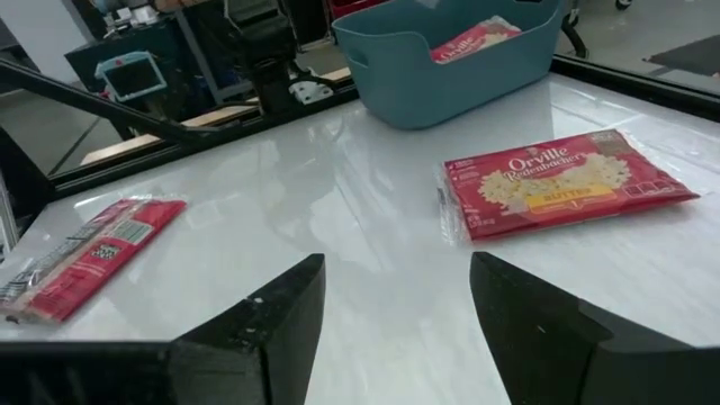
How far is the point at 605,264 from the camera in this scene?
0.236 m

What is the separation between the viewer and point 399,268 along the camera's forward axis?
10.68 inches

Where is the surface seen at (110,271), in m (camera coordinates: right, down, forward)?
(-0.230, 0.062, 0.332)

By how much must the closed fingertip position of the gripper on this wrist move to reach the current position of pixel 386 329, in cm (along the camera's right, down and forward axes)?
(0.5, 6.1, 12.4)

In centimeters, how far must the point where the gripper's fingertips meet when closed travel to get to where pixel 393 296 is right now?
15.1

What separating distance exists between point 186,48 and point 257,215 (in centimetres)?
249.5

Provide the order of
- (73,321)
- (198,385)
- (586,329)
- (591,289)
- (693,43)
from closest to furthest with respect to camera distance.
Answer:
(198,385) < (586,329) < (591,289) < (73,321) < (693,43)

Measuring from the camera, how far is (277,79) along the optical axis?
526mm

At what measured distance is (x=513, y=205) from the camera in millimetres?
282

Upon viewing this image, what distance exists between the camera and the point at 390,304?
0.248 m

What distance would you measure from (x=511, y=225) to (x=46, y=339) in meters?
0.377

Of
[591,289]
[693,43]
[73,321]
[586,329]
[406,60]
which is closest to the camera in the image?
[586,329]

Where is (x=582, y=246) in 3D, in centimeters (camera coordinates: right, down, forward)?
(15.3, 2.9, 25.1)

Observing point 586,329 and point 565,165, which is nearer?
point 586,329

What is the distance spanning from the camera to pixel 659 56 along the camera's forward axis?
225.8 centimetres

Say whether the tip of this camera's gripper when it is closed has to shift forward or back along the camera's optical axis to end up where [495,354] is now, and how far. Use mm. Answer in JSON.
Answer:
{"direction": "back", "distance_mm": 19}

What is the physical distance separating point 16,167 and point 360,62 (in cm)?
46.4

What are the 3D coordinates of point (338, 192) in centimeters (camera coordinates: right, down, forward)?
(-2.4, -1.2, 36.9)

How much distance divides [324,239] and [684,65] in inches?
107.92

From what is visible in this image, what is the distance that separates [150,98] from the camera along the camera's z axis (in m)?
2.289

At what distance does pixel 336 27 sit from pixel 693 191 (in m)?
0.398

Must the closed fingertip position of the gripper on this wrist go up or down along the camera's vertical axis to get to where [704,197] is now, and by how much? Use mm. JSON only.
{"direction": "up", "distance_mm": 24}

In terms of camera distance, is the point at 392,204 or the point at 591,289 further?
the point at 392,204

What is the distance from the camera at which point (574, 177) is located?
0.290m

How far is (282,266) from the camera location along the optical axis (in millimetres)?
301

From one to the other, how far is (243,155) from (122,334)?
27.0 cm

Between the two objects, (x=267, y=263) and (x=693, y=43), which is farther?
(x=693, y=43)
